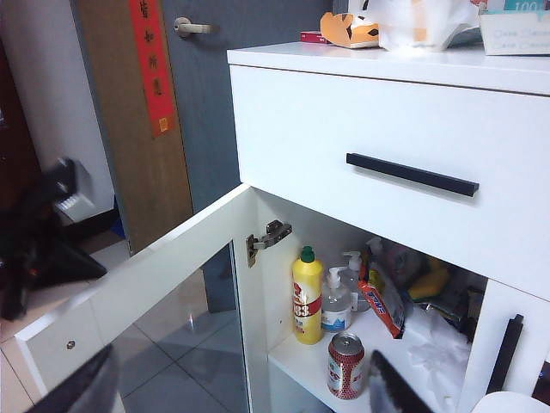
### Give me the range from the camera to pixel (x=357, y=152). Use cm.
about 46.4cm

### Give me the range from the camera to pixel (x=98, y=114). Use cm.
about 163.2cm

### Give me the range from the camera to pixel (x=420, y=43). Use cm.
about 44.6cm

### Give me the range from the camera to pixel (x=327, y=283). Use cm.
about 85.0cm

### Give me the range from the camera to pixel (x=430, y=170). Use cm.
about 40.5cm

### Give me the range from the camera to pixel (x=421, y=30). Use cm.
about 43.8cm

